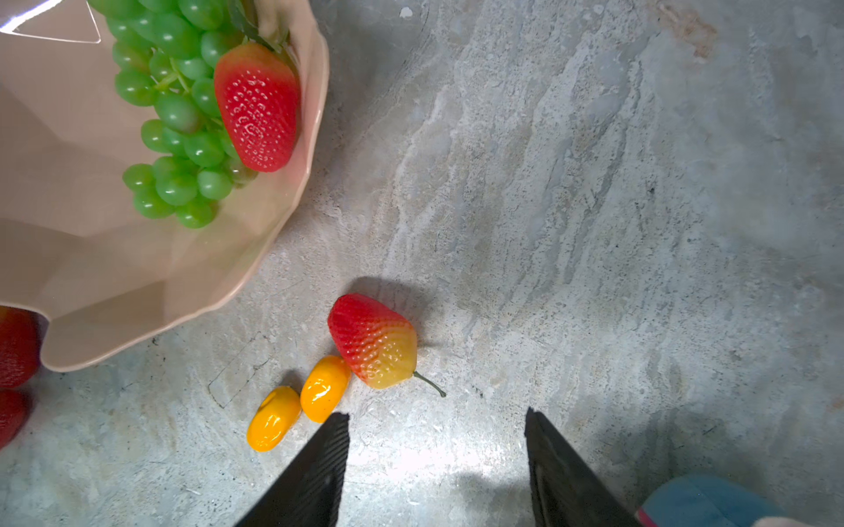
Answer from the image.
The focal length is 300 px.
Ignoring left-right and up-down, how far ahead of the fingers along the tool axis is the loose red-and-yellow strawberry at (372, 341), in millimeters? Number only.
62
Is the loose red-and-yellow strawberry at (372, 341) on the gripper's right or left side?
left
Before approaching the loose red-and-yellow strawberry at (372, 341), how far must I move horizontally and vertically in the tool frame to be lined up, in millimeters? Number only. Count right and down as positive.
(-31, 21)
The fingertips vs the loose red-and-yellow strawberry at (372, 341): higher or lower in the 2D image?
lower
